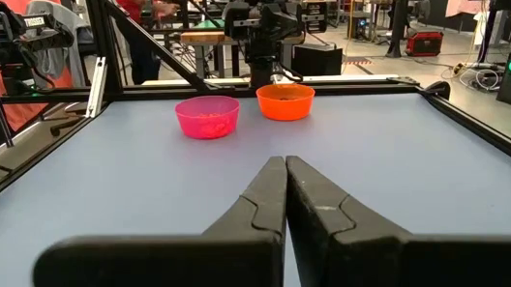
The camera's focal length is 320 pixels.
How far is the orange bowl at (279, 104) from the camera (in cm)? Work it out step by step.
Physical size ~ 10.1 cm
Edge pixels: (258, 102), (311, 102)
Size in pixels = 311 - 258 = 53 px
Depth = focal length * physical size / size in pixels = 320 * 10.1 / 53 = 61.0 cm
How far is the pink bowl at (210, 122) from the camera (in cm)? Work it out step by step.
Physical size ~ 10.3 cm
Edge pixels: (177, 117), (237, 117)
Size in pixels = 237 - 177 = 60 px
Depth = focal length * physical size / size in pixels = 320 * 10.3 / 60 = 54.9 cm
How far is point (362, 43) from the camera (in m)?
5.355
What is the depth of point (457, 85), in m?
3.585
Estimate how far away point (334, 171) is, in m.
0.429
